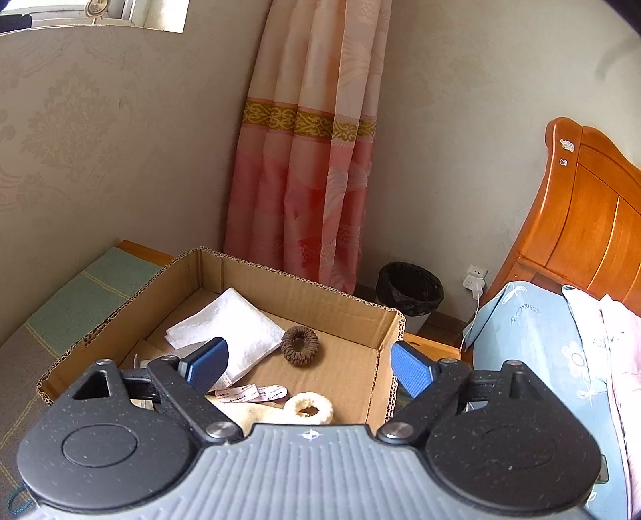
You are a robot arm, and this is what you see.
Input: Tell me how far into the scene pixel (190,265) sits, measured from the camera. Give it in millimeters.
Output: Depth: 332 mm.
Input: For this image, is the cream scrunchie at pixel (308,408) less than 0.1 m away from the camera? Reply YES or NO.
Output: NO
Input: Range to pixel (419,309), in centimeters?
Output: 98.5 cm from the camera.
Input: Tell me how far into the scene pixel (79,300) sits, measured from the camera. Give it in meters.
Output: 0.309 m from the camera.
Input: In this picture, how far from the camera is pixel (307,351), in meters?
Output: About 0.300 m from the camera.
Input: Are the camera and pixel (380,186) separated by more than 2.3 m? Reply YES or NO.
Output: NO
